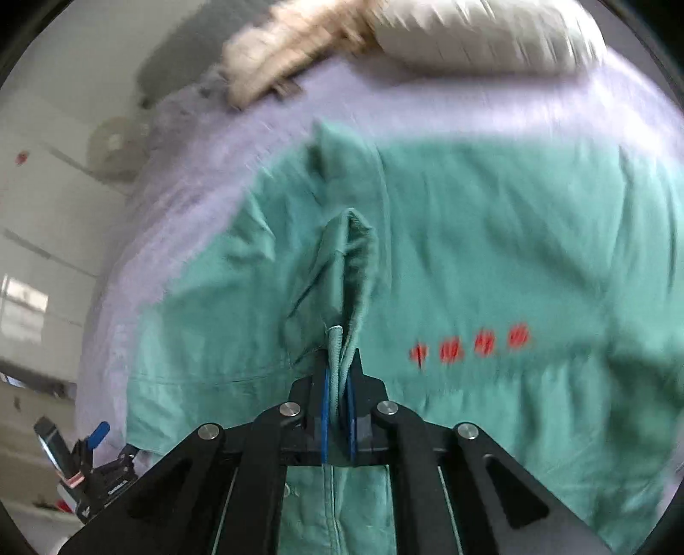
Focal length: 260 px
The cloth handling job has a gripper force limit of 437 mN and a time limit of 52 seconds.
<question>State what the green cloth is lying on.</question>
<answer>The green cloth is lying on a pale purple cover.</answer>
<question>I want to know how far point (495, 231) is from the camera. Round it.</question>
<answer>~14 centimetres</answer>
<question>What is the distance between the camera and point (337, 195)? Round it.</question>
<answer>~20 centimetres</answer>
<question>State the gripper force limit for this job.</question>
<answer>437 mN</answer>
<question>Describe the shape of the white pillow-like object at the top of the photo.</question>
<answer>a rounded oblong</answer>
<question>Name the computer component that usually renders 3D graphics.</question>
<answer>the GPU</answer>
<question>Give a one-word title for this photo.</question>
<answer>Laundry</answer>
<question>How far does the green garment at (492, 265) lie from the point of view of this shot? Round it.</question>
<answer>~14 centimetres</answer>
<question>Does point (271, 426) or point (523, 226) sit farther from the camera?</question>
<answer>Point (523, 226)</answer>
